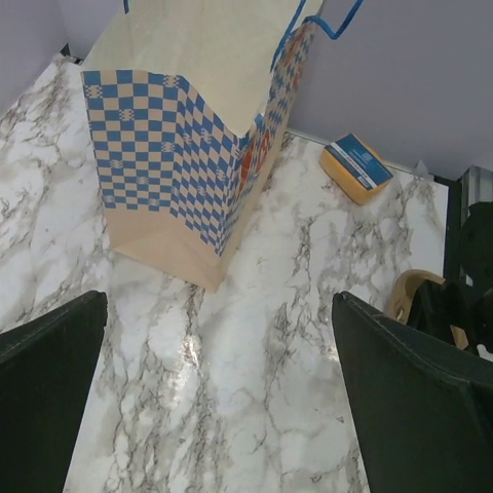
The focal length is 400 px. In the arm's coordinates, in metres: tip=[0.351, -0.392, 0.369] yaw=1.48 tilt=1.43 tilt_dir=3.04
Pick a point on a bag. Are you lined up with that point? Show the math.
Bag: pixel (181, 154)
Going straight down, the gripper lands at: (196, 432)
Error right in the image ≈ -0.029 m
Error up in the image ≈ 0.209 m
Image right, in the arm's axes = (cos(yaw), sin(yaw)) = (cos(1.48), sin(1.48)) = (0.091, 0.996)
Image up, in the arm's axes = (-sin(yaw), cos(yaw)) = (-0.996, 0.091)
Move = error right * image right + error up * image up = -0.029 * (0.091, 0.996) + 0.209 * (-0.996, 0.091) = (-0.211, -0.010) m
Target = tip + move = (0.351, -0.392) + (-0.211, -0.010) = (0.140, -0.402) m
Distance to move = sqrt((-0.211)^2 + (-0.010)^2) = 0.211 m
Lined up (within 0.02 m)? 0.211 >= 0.02, so no
